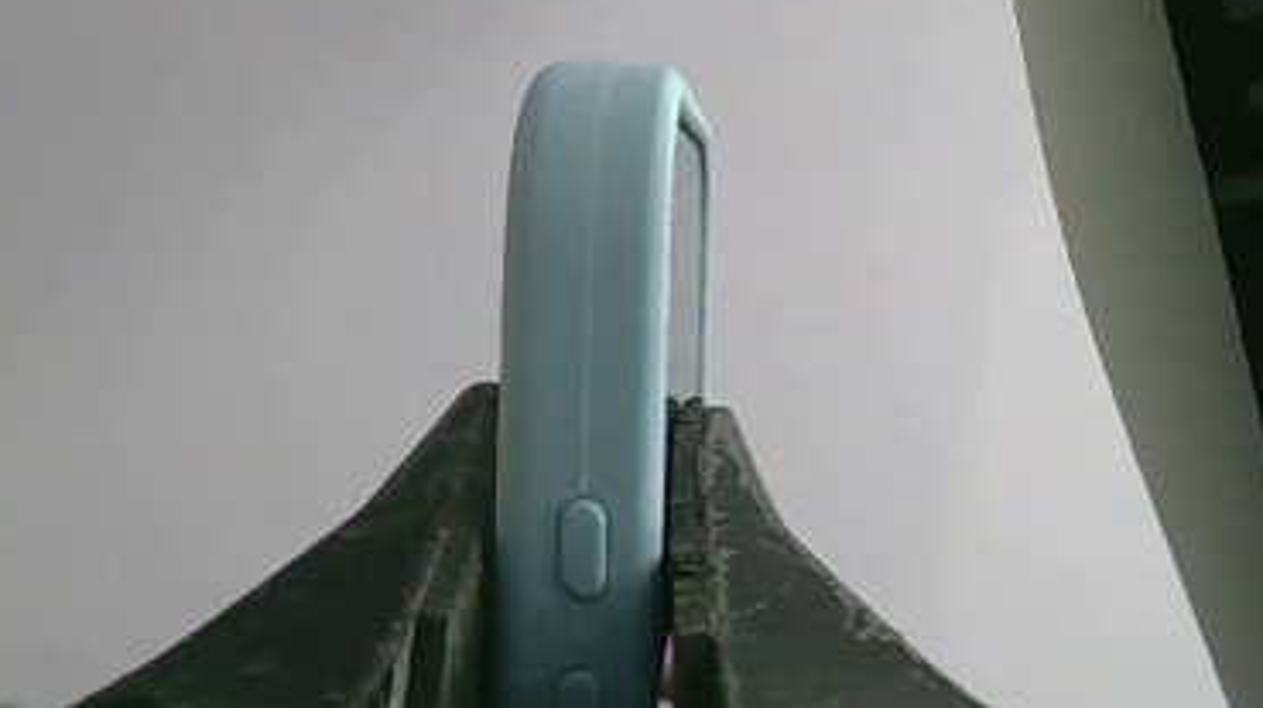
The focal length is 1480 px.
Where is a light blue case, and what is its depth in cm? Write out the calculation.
Location: (590, 377)
Edges: (498, 524), (662, 530)
Size in the image = √((662 - 498)² + (530 - 524)²) = 164 px
Actual size ≈ 1.2 cm
Distance from the camera = focal length × actual size / size in the image = 1480 × 1.2 / 164 = 10.8 cm
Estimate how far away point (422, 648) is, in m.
0.084
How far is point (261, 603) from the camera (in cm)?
9.1
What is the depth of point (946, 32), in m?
0.943
